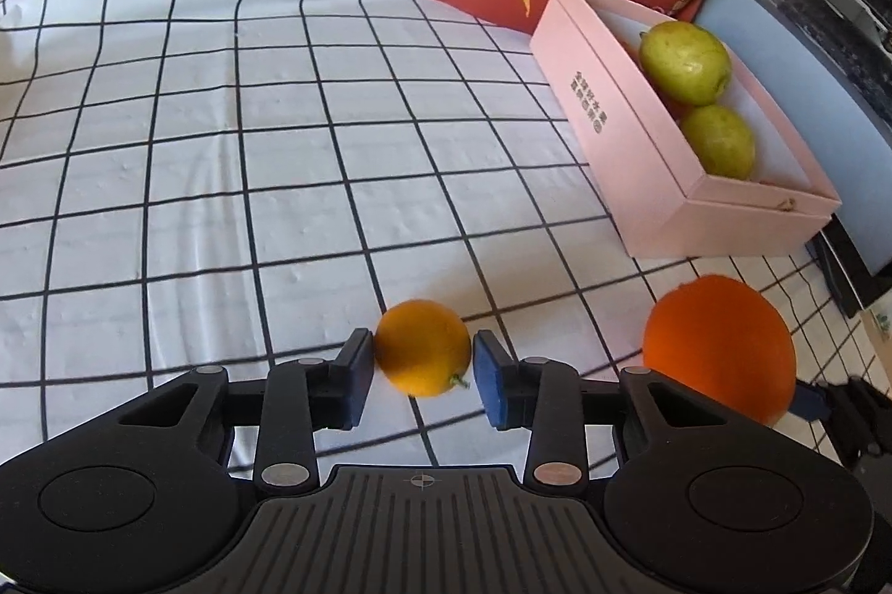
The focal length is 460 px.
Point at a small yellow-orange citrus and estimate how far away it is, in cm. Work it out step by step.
Location: (423, 356)
Edge pixels: (423, 299), (423, 397)
Size in pixels = 397 − 299 = 98 px
Real size ≈ 3.2 cm
Depth = focal length × real size / size in pixels = 460 × 3.2 / 98 = 15.0 cm
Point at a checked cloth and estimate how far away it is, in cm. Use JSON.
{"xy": [173, 131], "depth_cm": 21.0}
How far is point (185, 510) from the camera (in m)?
0.048
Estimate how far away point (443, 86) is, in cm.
28.2
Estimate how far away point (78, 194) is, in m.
0.174
